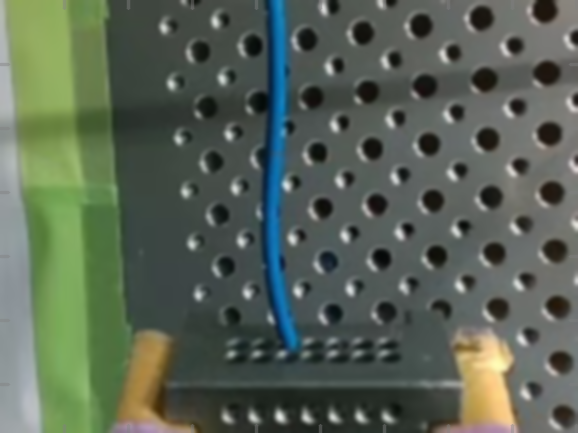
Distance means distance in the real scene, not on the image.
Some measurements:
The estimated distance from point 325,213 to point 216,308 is 56 mm.
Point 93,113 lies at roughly 321 mm from the camera.
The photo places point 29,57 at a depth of 324 mm.
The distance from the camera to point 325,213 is 312 mm.
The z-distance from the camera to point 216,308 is 322 mm.
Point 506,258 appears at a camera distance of 290 mm.
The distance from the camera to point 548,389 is 294 mm.
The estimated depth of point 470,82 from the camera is 284 mm.
